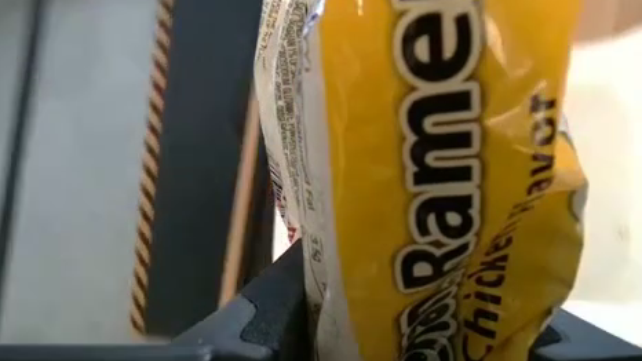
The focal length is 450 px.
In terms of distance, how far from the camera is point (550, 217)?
0.060 meters

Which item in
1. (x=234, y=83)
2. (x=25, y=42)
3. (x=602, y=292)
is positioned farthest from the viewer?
(x=25, y=42)

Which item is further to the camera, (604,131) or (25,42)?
(25,42)

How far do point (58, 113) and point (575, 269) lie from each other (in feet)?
5.048

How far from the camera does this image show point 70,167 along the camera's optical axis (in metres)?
1.312

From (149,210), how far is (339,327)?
1261 millimetres

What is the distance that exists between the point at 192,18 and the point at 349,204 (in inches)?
52.13

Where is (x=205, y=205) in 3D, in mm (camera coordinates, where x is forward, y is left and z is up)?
(1190, 304, -68)

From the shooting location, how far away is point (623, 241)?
0.256 metres

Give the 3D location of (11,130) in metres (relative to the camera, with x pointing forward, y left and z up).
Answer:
(1.381, 0.955, 0.155)

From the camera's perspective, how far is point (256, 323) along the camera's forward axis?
0.065 meters

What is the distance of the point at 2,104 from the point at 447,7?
170.4cm

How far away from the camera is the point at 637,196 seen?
25.6 cm

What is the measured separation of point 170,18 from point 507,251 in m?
1.379

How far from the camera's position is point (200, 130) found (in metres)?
1.211

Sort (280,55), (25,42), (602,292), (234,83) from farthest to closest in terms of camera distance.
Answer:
(25,42) → (234,83) → (602,292) → (280,55)

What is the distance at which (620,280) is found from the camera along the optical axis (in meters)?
0.254

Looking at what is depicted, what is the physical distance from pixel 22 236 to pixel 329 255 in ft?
5.087

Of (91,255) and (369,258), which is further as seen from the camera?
(91,255)

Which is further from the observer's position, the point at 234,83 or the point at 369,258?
the point at 234,83

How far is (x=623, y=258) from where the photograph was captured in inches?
10.05

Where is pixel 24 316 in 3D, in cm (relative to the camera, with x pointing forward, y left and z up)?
(129.9, 86.0, -39.3)

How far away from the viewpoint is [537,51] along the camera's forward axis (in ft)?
0.172
